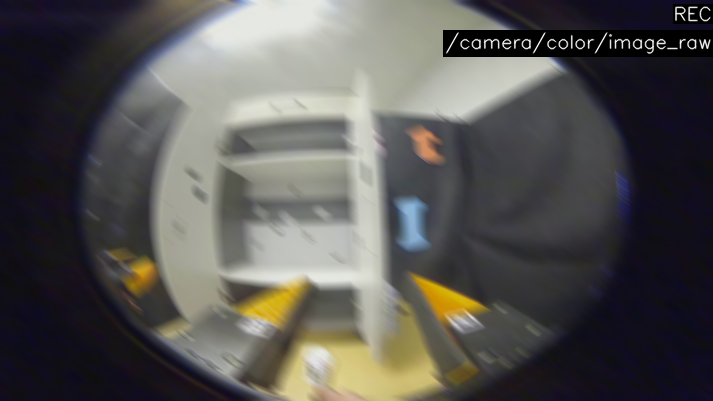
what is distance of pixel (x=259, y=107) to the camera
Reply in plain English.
Estimated at 20.6 inches.

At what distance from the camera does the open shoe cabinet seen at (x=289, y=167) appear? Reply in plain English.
Close to 26.1 inches.

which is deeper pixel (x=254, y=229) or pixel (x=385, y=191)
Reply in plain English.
Pixel (x=385, y=191), I'd say.

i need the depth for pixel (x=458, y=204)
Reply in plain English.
39.7 inches, roughly.

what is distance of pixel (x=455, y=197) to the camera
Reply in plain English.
Somewhere near 39.6 inches.

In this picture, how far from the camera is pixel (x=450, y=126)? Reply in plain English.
Roughly 42.6 inches.

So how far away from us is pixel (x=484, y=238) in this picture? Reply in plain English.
Pixel (x=484, y=238) sits about 35.1 inches away.

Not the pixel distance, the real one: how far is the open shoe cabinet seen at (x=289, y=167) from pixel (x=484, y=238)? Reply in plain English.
Roughly 45.9 inches in a straight line.

